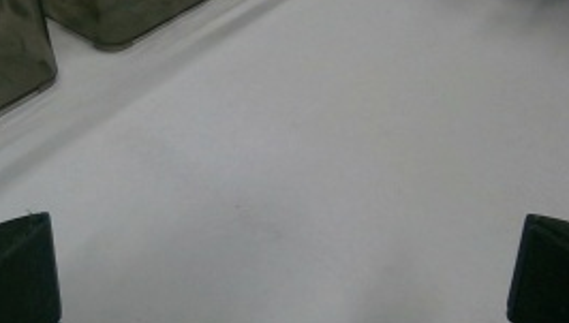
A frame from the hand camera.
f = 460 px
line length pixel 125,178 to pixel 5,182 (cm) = 4.1
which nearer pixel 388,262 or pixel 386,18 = pixel 388,262
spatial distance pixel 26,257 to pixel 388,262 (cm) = 11.6
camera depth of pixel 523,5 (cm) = 31.5
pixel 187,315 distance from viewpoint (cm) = 12.9
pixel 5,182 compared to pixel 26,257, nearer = pixel 26,257
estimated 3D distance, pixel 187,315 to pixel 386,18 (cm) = 21.2
